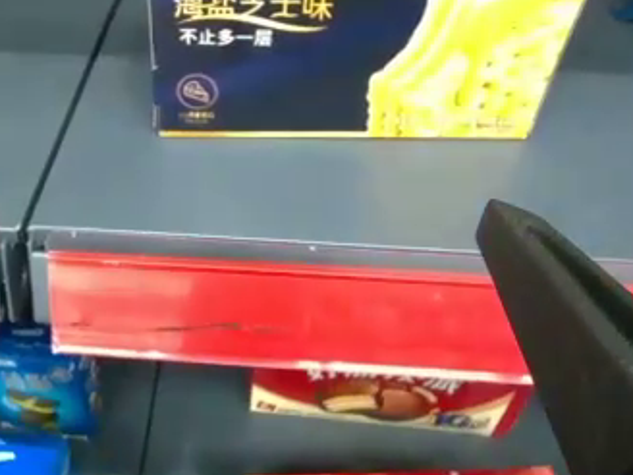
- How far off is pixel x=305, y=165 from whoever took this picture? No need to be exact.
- 269 mm
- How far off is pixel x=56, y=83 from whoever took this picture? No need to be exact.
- 294 mm
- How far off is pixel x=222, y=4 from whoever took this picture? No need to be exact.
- 236 mm
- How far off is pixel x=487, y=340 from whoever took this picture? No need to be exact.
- 253 mm
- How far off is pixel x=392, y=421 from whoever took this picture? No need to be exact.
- 646 mm
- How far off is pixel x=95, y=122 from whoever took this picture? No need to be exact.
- 274 mm
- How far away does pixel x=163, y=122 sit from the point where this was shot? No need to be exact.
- 266 mm
